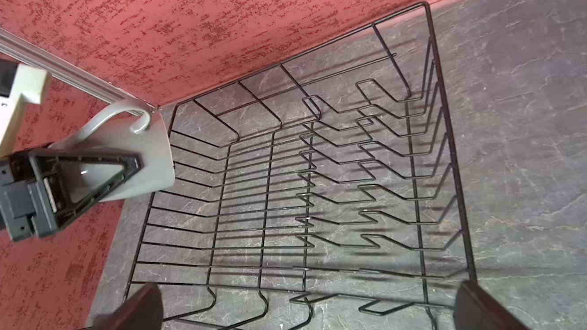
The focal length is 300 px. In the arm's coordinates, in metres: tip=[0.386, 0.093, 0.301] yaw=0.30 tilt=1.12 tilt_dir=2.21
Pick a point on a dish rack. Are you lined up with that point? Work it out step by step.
Dish rack: pixel (304, 249)
Going straight down, the gripper lands at: (465, 315)
Error right in the picture ≈ -0.190 m
Error up in the picture ≈ 0.080 m
Picture right, in the arm's axes = (cos(yaw), sin(yaw)) = (cos(0.30), sin(0.30)) = (0.955, 0.296)
Picture up, in the arm's axes = (-sin(yaw), cos(yaw)) = (-0.296, 0.955)
Move = error right · picture right + error up · picture up = -0.190 · (0.955, 0.296) + 0.080 · (-0.296, 0.955) = (-0.205, 0.020) m
Target = tip + move = (0.386, 0.093) + (-0.205, 0.020) = (0.181, 0.113) m
Distance to move = √((-0.205)² + 0.020²) = 0.206 m
Lined up (within 0.02 m)? 0.206 ≥ 0.02, so no
